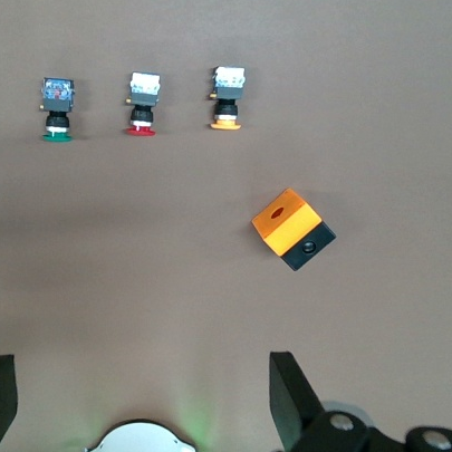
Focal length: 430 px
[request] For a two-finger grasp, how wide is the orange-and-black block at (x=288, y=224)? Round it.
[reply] 4 inches
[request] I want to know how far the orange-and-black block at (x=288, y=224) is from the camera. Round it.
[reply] 21 inches
